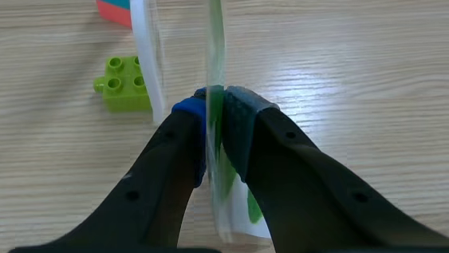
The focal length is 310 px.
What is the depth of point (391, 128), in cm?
20.6
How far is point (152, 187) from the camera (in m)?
0.07
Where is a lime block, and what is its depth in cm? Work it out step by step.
Location: (124, 84)
Endpoints: (111, 57), (127, 111)
Size in pixels = √((127 - 111)² + (111 - 57)²) = 56 px
Physical size ≈ 3.6 cm
Distance = focal length · physical size / size in pixels = 310 · 3.6 / 56 = 19.9 cm
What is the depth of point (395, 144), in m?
0.20
